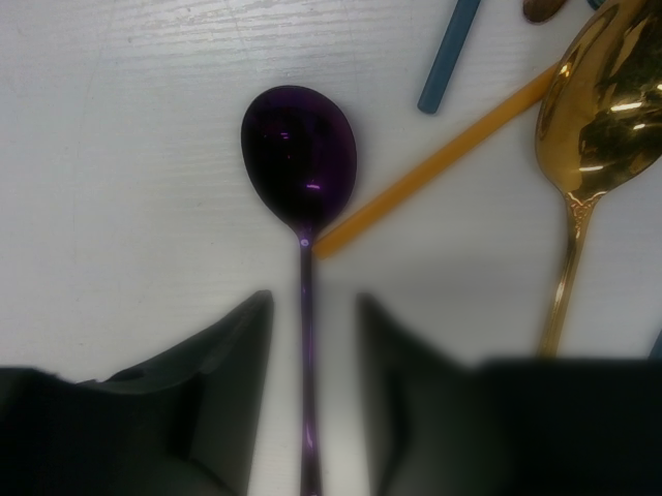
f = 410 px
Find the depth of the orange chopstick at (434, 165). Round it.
0.14 meters

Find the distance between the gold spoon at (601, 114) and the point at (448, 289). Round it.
0.08 meters

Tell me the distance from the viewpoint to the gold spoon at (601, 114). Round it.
0.11 meters

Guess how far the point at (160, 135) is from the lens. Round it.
0.15 meters

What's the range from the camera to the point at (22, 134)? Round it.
0.16 meters

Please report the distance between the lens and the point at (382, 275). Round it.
0.16 meters

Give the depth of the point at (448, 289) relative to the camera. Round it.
0.16 meters

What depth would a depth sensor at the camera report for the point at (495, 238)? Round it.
0.15 meters

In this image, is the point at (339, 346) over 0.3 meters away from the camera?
no

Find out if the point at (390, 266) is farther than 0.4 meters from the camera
no

